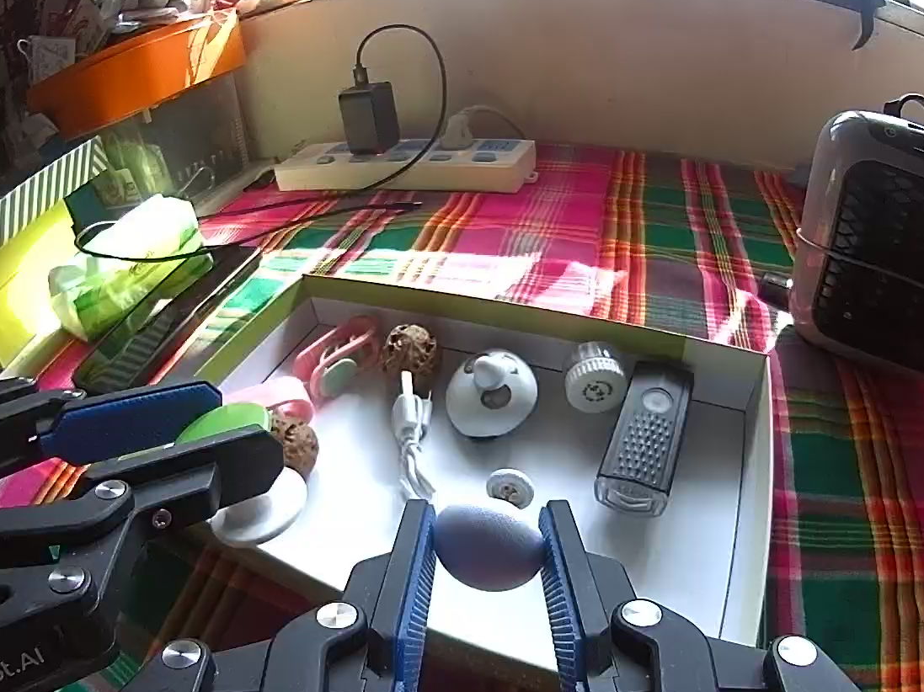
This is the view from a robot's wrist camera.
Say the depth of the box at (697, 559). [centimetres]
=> 16.8 cm
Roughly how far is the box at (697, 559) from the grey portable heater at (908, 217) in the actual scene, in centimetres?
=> 18.1 cm
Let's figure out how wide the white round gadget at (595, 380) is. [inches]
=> 1.0 in
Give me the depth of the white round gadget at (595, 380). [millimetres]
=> 208 mm
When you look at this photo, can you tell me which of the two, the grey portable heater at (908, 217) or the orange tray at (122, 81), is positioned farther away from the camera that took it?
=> The orange tray
